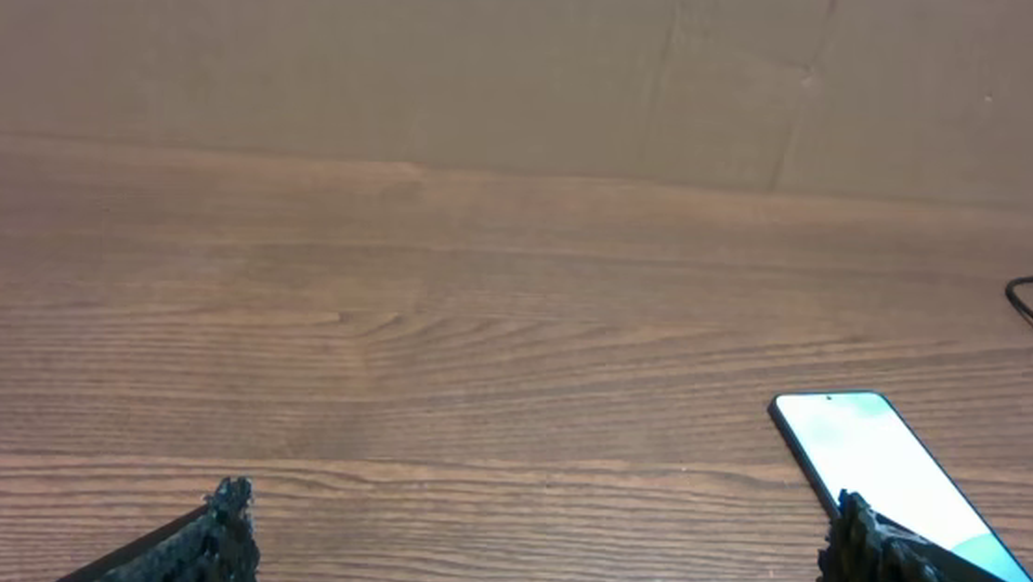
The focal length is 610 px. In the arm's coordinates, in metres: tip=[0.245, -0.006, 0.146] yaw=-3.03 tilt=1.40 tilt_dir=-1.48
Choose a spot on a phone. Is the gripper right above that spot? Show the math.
Phone: pixel (863, 454)
Going straight down, the gripper lands: below the picture
Offset right in the picture ≈ 0.194 m
Offset up in the picture ≈ 0.166 m
Picture right, in the arm's axes = (cos(yaw), sin(yaw)) = (cos(-3.03), sin(-3.03)) = (-0.994, -0.111)
Picture up, in the arm's axes = (-sin(yaw), cos(yaw)) = (0.111, -0.994)
Move = offset right × picture right + offset up × picture up = 0.194 × (-0.994, -0.111) + 0.166 × (0.111, -0.994) = (-0.174, -0.187) m
New position = tip + move = (0.245, -0.006) + (-0.174, -0.187) = (0.071, -0.193) m
Distance to move = √((-0.174)² + (-0.187)²) = 0.255 m
Lined up (within 0.02 m)? 0.255 ≥ 0.02, so no
